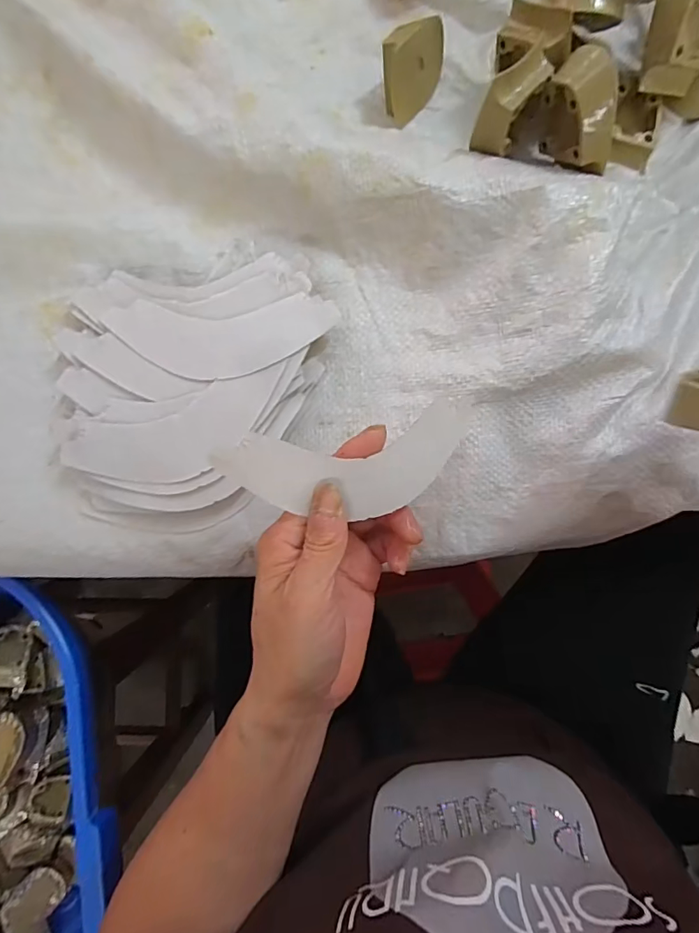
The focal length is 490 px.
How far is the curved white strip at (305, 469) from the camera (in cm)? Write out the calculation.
Edge pixels: (214, 465), (469, 418)
True span ~ 12.3 cm
Span in pixels = sqrt((469 - 214)**2 + (465 - 418)**2) = 259 px
Depth = focal length * true span / span in pixels = 490 * 12.3 / 259 = 23.3 cm
